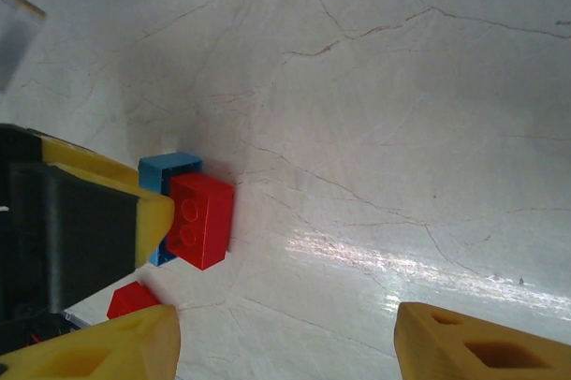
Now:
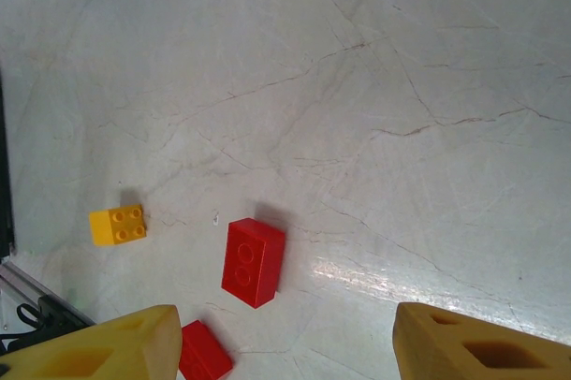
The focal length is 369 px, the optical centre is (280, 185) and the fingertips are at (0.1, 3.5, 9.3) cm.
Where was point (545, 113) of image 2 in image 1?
[450, 11]
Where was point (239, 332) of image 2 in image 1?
[177, 289]
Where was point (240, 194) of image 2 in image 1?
[163, 141]
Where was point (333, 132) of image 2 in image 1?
[246, 61]
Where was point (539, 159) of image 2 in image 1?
[447, 64]
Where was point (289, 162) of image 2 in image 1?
[207, 100]
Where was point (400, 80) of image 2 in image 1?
out of view
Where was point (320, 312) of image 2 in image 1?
[249, 257]
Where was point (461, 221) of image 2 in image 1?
[375, 142]
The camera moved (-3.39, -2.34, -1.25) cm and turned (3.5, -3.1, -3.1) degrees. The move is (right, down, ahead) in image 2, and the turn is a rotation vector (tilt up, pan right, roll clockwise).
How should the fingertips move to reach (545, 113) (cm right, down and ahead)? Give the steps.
In image 1: (450, 11)
Lens distortion: small
Without the rotation = (450, 11) rotated by (-3.5, 3.1, 3.1) degrees = (479, 43)
Shift in y = 43 - 113 = -70 px
Pixels from centre = 43 - 185 = -142 px
Depth = (focal length * move down - pixels from centre * move ahead) / shift = (369 * (-2.34) - (-142) * (-1.25)) / (-70) = (-863.46 - 177.5) / (-70) = -1040.96 / (-70) = 14.9 cm
Right of the camera = (x - centre x) * depth / focal length = (545 - 280) * 14.9 / 369 = 10.7 cm
Down from the camera = (y - centre y) * depth / focal length = (113 - 185) * 14.9 / 369 = -2.9 cm
From the fingertips = (right, down, depth) - fingertips = (10.7, -2.9, 14.9) - (0.1, 3.5, 9.3) = (10.6, -6.4, 5.6) cm
If I closed now, would that point be between the fingertips? no
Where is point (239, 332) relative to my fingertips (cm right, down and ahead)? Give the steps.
In image 1: (177, 289)
Lens distortion: small
Without the rotation = (177, 289) rotated by (-3.5, 3.1, 3.1) degrees = (190, 307)
Shift in x = 190 - 239 = -49 px
Pixels from centre = 190 - 280 = -90 px
Depth = (focal length * move right - pixels from centre * move ahead) / shift = (369 * (-3.39) - (-90) * (-1.25)) / (-49) = (-1250.91 - 112.5) / (-49) = -1363.41 / (-49) = 27.8 cm
Right of the camera = (x - centre x) * depth / focal length = (239 - 280) * 27.8 / 369 = -3.1 cm
Down from the camera = (y - centre y) * depth / focal length = (332 - 185) * 27.8 / 369 = 11.1 cm
From the fingertips = (right, down, depth) - fingertips = (-3.1, 11.1, 27.8) - (0.1, 3.5, 9.3) = (-3.2, 7.6, 18.5) cm
If I closed now, would that point be between the fingertips? no
